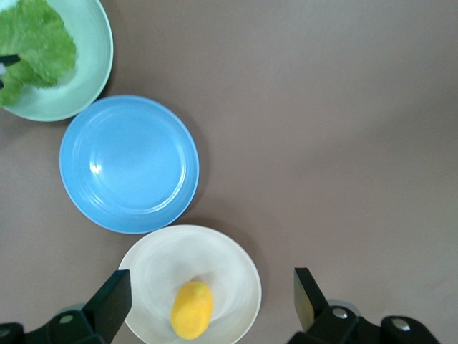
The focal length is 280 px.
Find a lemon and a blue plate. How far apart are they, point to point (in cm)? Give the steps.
Lemon: at (193, 304), depth ~ 38.3 cm
Blue plate: at (129, 159), depth ~ 40.3 cm
Gap in the image plane ~ 22.4 cm
Depth gap = 40.3 - 38.3 = 2.0 cm
Total distance = sqrt(gap in the image plane**2 + depth gap**2) = sqrt(22.4**2 + 2.0**2) = 22.5 cm
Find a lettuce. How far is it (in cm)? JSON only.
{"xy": [33, 34], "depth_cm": 35.2}
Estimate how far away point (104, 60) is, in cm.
36.7
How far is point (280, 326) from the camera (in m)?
0.46
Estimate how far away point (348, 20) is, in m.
0.37
